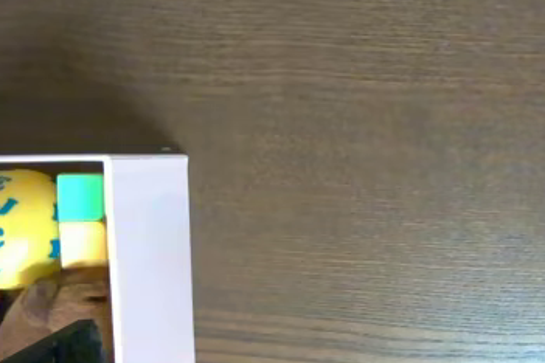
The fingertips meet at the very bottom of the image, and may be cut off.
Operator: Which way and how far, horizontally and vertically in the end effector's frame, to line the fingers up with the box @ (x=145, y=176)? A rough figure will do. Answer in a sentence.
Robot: Shift 0.10 metres left and 0.04 metres down.
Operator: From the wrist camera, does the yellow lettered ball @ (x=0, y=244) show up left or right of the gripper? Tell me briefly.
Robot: Looks like left.
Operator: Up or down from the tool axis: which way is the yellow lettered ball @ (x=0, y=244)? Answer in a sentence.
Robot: It's down in the gripper's frame.
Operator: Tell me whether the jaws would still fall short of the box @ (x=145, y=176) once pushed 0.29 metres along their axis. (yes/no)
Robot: No.
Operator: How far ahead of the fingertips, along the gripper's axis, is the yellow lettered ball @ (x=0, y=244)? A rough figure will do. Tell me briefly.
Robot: Around 0.14 metres forward.
